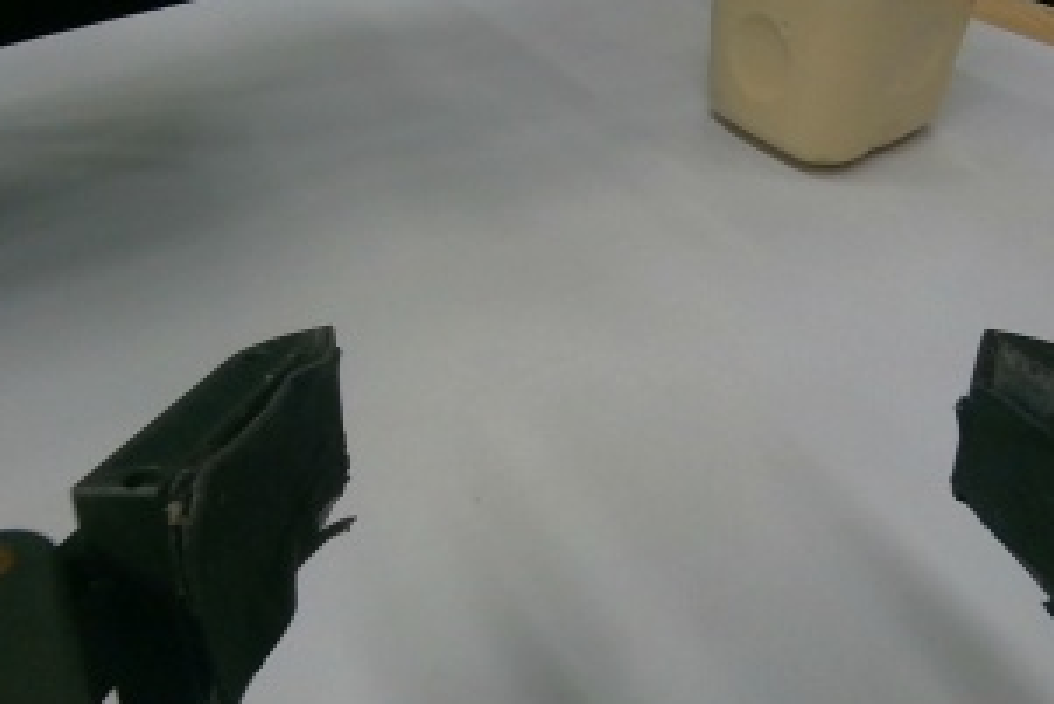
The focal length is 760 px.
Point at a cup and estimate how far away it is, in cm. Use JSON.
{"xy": [838, 22], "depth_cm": 26.4}
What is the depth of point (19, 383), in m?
0.251
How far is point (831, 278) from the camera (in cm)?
26.5
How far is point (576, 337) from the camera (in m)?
0.251
